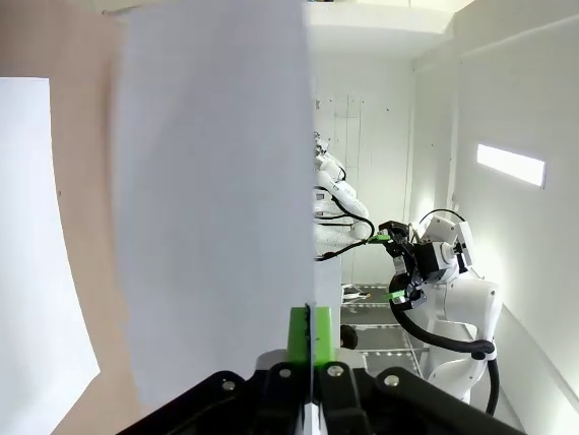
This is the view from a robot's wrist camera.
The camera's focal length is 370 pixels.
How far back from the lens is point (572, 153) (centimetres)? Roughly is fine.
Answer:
approximately 182 cm
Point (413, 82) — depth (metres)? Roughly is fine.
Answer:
approximately 4.78 m
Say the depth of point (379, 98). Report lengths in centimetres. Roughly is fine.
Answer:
approximately 490 cm
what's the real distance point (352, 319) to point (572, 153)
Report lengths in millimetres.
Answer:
approximately 4223 mm
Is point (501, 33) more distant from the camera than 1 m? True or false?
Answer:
true
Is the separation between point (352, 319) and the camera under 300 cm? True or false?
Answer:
false
